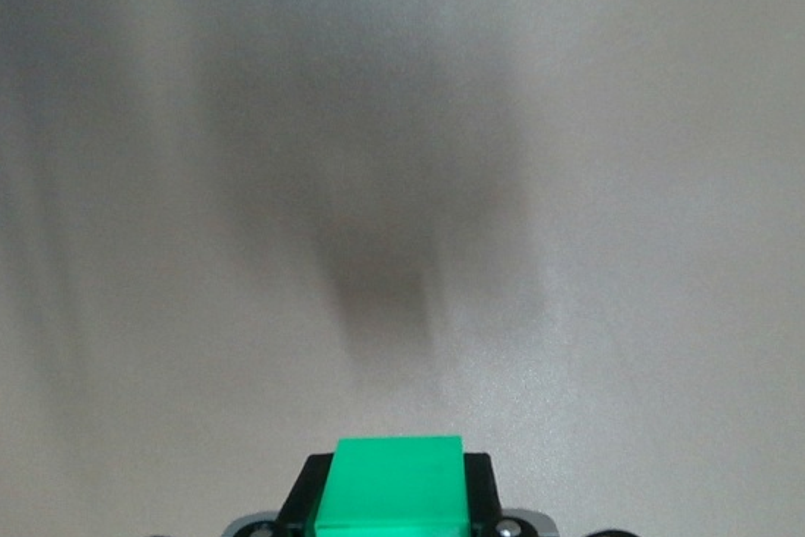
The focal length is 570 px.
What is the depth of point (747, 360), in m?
0.246
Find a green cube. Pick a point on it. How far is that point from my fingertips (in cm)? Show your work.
Where the fingertips would meet: at (398, 483), depth ≈ 16.4 cm
Green cube: at (392, 524), depth ≈ 12.3 cm
Ahead = object depth − fingertip depth = 12.3 − 16.4 = -4.1 cm
Right of the fingertips ≈ 0.1 cm
Down from the fingertips ≈ -0.6 cm
Total distance = √(ahead² + right² + down²) = √((-4.1)² + 0.1² + (-0.6)²) = 4.1 cm
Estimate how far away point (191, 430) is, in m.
0.258
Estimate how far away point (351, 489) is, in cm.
13.5
